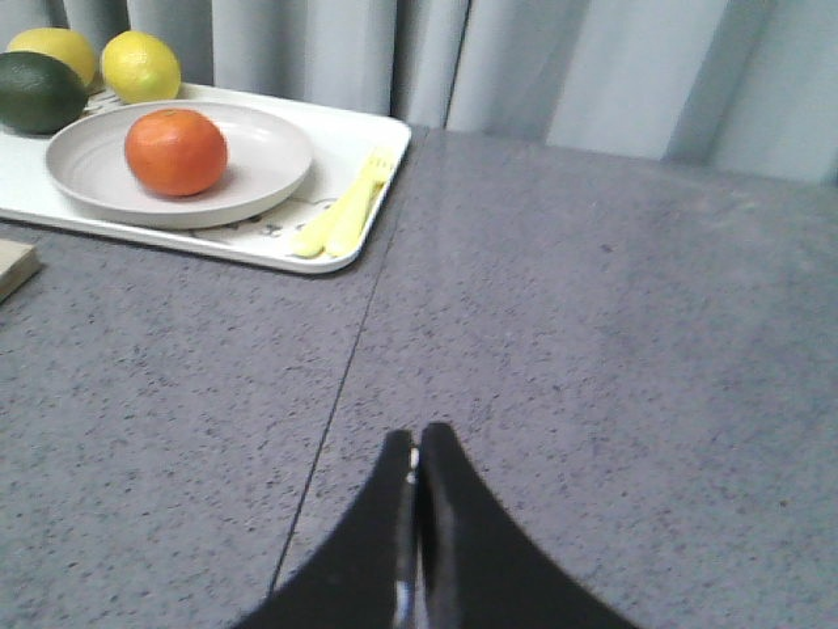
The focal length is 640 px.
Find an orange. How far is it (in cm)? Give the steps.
Position in the image: (176, 147)
Edges: (176, 109), (176, 195)
Span in the image = 195 - 109 = 86 px
Real span ≈ 6.3 cm
Depth = focal length * real span / span in the image = 640 * 6.3 / 86 = 46.9 cm
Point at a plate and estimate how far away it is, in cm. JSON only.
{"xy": [269, 163], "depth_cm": 56.6}
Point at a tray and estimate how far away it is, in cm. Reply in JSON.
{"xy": [345, 136], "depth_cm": 62.5}
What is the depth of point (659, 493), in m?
0.33
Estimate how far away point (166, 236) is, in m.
0.44
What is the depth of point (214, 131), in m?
0.48
